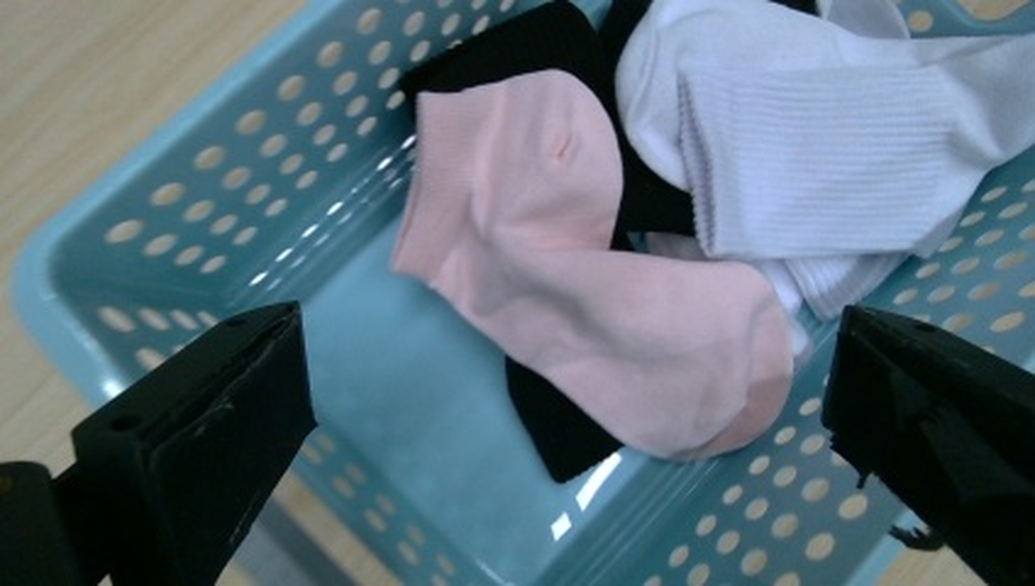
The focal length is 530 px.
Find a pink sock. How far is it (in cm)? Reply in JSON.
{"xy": [652, 335], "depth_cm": 18.3}
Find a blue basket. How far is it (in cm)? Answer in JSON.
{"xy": [238, 218], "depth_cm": 17.9}
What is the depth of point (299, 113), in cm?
16.2
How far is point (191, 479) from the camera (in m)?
0.062
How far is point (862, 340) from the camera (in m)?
0.080
